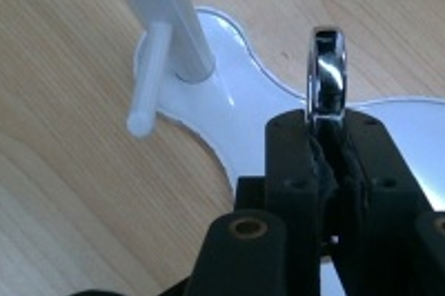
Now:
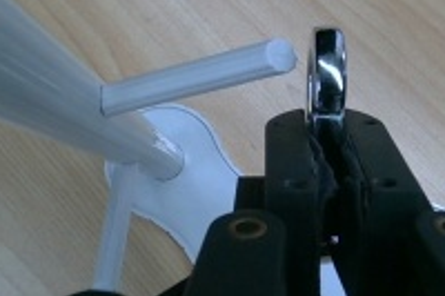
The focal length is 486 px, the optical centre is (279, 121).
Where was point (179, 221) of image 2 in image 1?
[208, 124]
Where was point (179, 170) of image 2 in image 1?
[208, 73]
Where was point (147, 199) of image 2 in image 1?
[177, 101]
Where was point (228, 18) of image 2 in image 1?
out of view
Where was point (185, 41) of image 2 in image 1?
out of view
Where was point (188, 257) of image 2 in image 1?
[217, 163]
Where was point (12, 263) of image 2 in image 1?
[40, 168]
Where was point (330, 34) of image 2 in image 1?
on the gripper
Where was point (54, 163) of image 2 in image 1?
[83, 70]
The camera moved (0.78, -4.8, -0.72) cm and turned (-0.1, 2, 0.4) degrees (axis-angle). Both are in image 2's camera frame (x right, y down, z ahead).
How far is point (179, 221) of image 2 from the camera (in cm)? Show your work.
Same point in image 1: (208, 124)
Lens distortion: small
With the camera's turn undone = (208, 124) rotated by (0.1, -2, -0.4) degrees = (191, 124)
Parallax in y = 124 - 221 = -97 px
Pixels from centre = 124 - 121 = 3 px
Depth = (focal length * move down - pixels from centre * move ahead) / parallax = (486 * (-4.8) - 3 * (-0.72)) / (-97) = (-2332.8 - (-2.16)) / (-97) = -2330.64 / (-97) = 24.0 cm
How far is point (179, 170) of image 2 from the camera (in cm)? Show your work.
Same point in image 1: (208, 73)
Lens distortion: small
With the camera's turn undone = (208, 73) rotated by (0.1, -2, -0.4) degrees = (190, 72)
Parallax in y = 72 - 170 = -98 px
Pixels from centre = 72 - 121 = -49 px
Depth = (focal length * move down - pixels from centre * move ahead) / parallax = (486 * (-4.8) - (-49) * (-0.72)) / (-98) = (-2332.8 - 35.28) / (-98) = -2368.08 / (-98) = 24.2 cm
